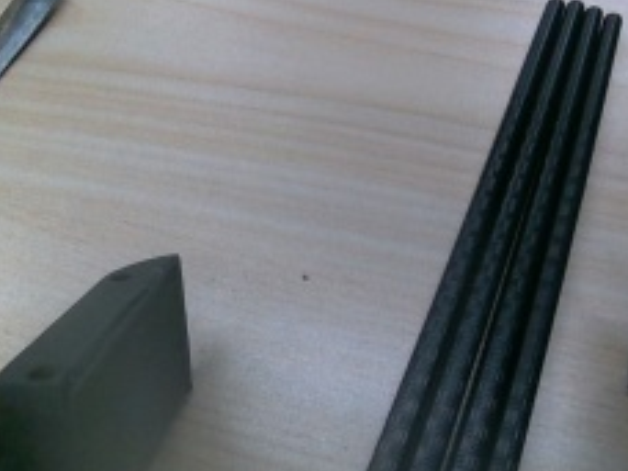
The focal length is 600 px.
farthest of the point at (235, 106) and the black chopsticks at (491, 296)	The point at (235, 106)
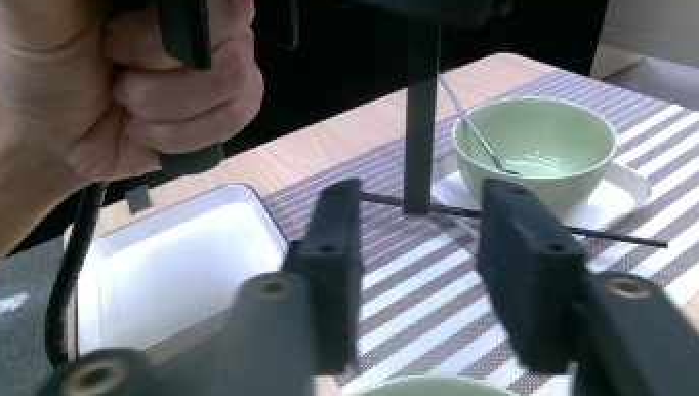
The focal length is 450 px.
farthest of the point at (583, 54) and the thin metal utensil at (472, 128)	The point at (583, 54)
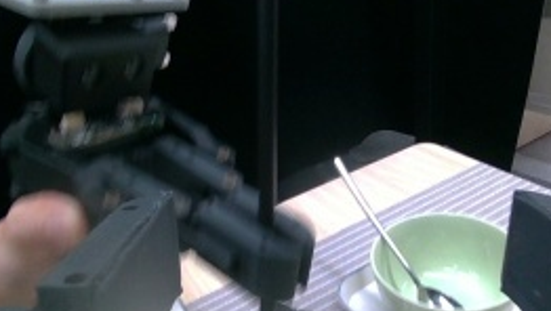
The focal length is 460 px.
farthest of the point at (80, 211) and the smaller green bowl at (440, 263)	The smaller green bowl at (440, 263)
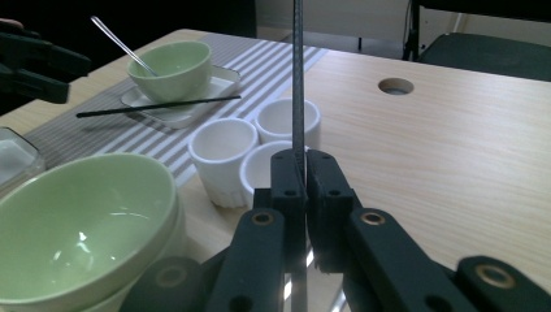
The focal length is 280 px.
farthest of the point at (241, 208) and the point at (425, 117)	The point at (425, 117)
